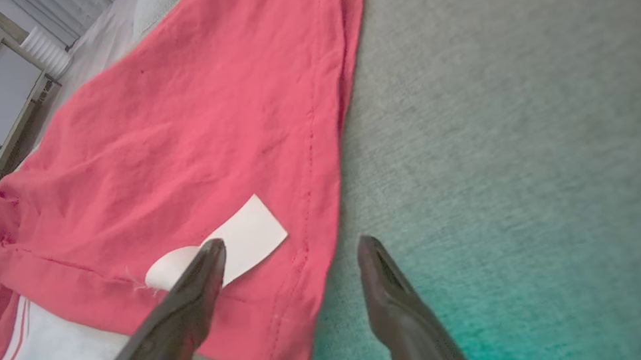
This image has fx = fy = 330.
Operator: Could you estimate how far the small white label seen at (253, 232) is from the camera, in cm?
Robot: 13.0 cm
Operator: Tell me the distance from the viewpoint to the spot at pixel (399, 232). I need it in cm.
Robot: 10.9 cm
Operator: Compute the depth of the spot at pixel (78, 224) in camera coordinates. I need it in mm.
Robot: 170 mm
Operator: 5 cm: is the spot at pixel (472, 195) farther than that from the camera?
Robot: Yes
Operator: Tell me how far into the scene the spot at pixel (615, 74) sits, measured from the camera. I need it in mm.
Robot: 103 mm
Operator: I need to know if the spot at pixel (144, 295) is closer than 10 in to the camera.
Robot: Yes
